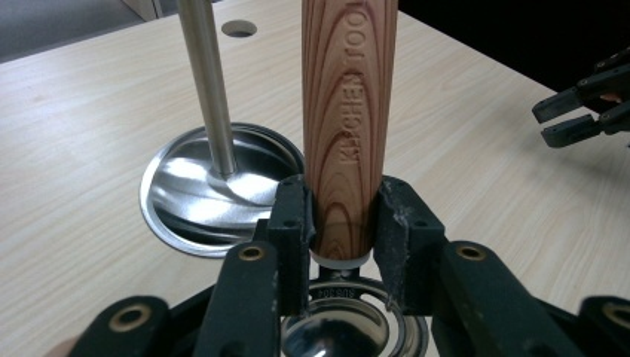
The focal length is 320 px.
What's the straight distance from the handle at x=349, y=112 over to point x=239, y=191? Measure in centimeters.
20.2
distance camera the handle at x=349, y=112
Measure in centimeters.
8.6
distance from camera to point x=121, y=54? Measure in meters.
0.381
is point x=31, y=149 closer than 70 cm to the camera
Yes.
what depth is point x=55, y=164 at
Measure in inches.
11.0
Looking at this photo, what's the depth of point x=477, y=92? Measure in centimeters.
42.2
